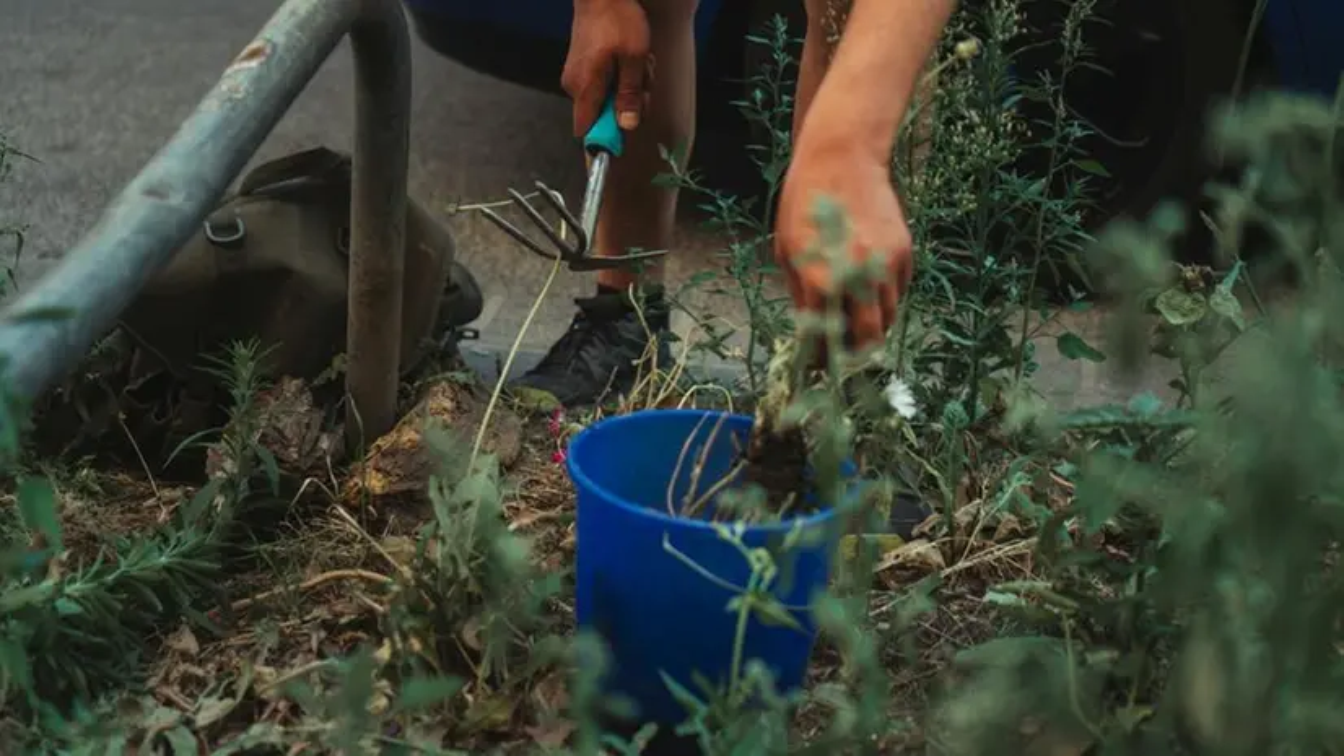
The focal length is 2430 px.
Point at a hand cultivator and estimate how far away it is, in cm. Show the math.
Pixel: (586, 221)
Endpoints: (555, 259), (614, 101)
Size in the image = sqrt((614 - 555)**2 + (259 - 101)**2) = 169 px
True size ~ 18.3 cm
Depth = focal length * true size / size in the image = 2430 * 18.3 / 169 = 263.1 cm
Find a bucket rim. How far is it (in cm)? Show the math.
Pixel: (659, 512)
Endpoints: (568, 447), (832, 519)
Size in the image = sqrt((832 - 568)**2 + (519 - 447)**2) = 274 px
True size ~ 24.7 cm
Depth = focal length * true size / size in the image = 2430 * 24.7 / 274 = 219.1 cm
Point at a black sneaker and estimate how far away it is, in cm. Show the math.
Pixel: (597, 351)
Endpoints: (523, 402), (666, 304)
Size in the image = sqrt((666 - 523)**2 + (402 - 304)**2) = 173 px
True size ~ 22.5 cm
Depth = focal length * true size / size in the image = 2430 * 22.5 / 173 = 316.0 cm
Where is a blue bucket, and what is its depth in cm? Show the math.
Pixel: (663, 582)
Endpoints: (620, 417), (728, 680)
Size in the image = sqrt((728 - 620)**2 + (680 - 417)**2) = 284 px
True size ~ 25.9 cm
Depth = focal length * true size / size in the image = 2430 * 25.9 / 284 = 221.6 cm
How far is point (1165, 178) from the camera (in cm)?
387.4
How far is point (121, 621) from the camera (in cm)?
236.7
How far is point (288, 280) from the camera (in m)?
2.80
